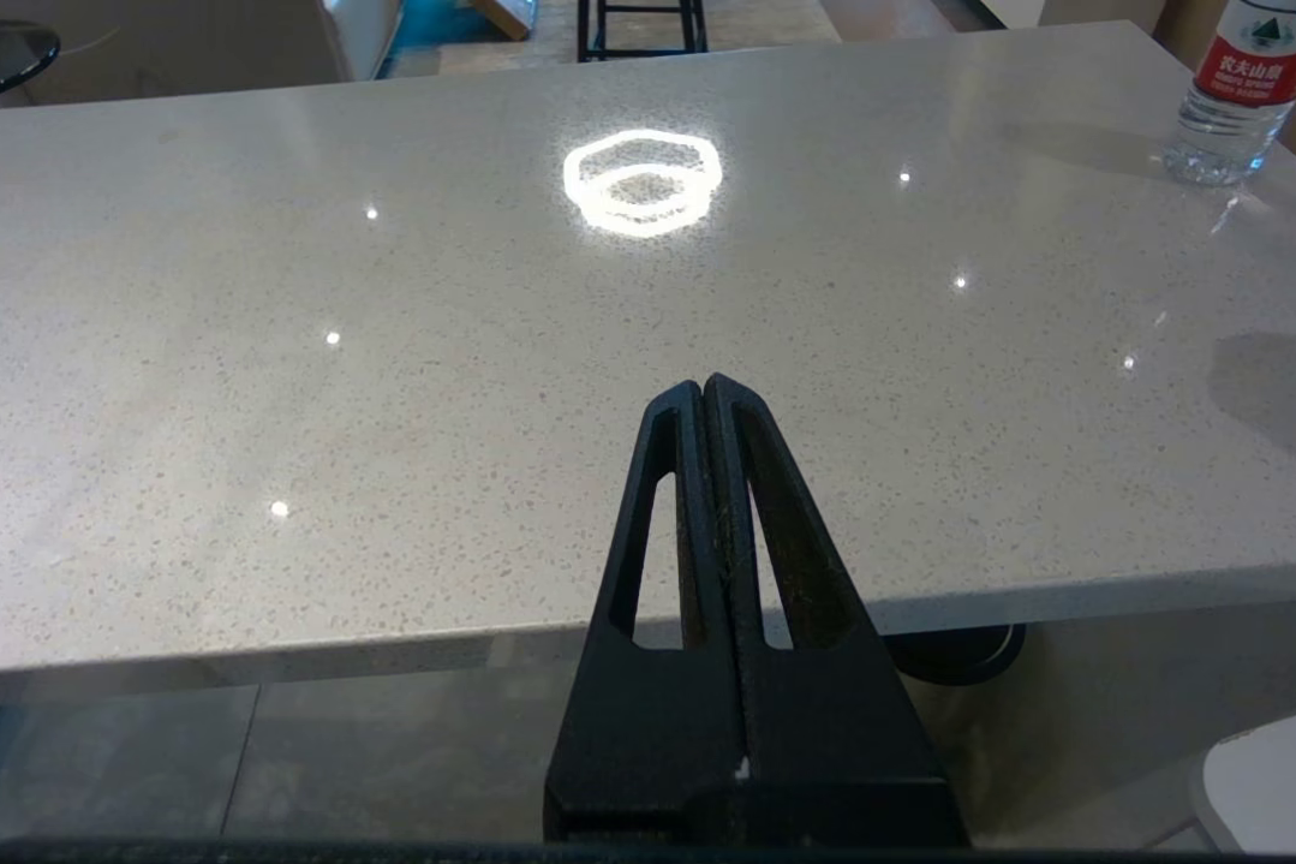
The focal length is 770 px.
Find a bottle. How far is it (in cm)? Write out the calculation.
Position in the image: (1255, 73)
Edge pixels: (1205, 55), (1293, 104)
Size in pixels = sqrt((1293 - 1205)^2 + (104 - 55)^2) = 101 px
Physical size: about 6.4 cm
Depth = focal length * physical size / size in pixels = 770 * 6.4 / 101 = 48.8 cm
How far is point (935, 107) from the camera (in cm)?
63.8
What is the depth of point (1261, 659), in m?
0.583
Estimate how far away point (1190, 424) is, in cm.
40.1
